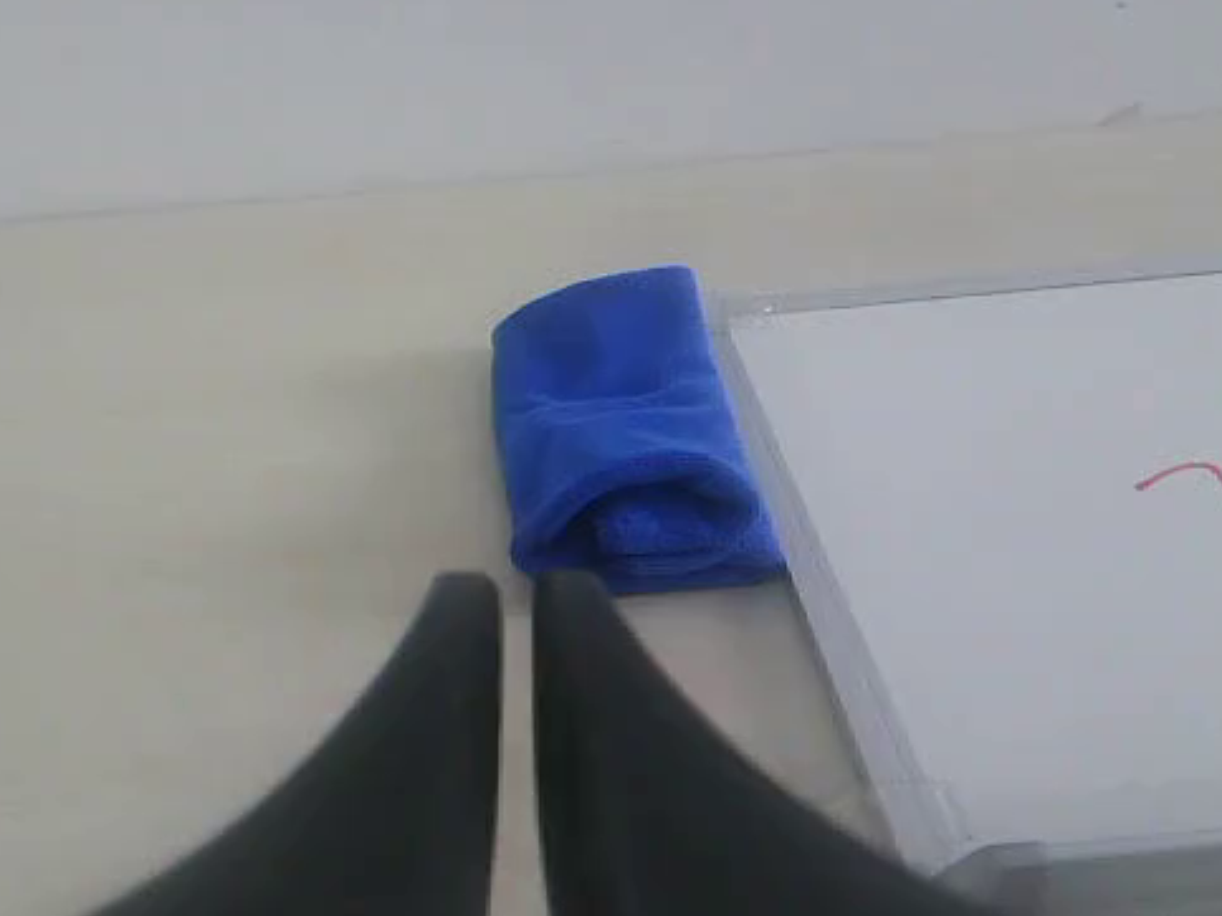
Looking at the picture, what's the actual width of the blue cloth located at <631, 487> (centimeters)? Approximately 8.1 centimeters.
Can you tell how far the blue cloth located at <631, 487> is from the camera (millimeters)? I'd estimate 397 millimeters.
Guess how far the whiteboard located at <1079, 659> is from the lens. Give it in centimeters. Roughly 37.1 centimeters from the viewpoint.
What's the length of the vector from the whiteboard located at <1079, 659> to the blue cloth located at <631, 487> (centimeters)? About 14.1 centimeters, straight-line.
